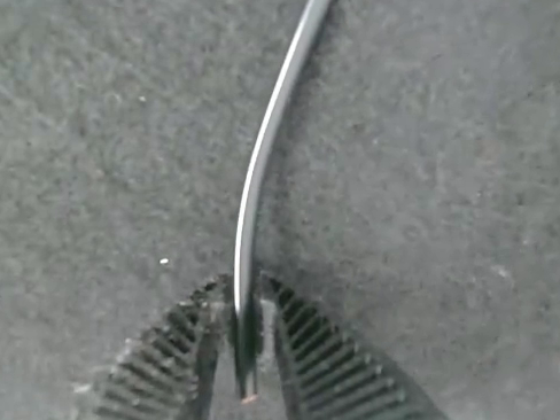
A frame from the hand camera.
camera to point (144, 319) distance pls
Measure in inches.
about 5.0 in

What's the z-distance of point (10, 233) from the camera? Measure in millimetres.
about 118 mm

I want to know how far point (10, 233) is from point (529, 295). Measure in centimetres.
about 12.1 cm

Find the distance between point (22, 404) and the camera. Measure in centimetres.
about 14.0 cm

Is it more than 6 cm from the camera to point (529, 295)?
yep

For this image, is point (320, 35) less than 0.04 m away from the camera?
nope

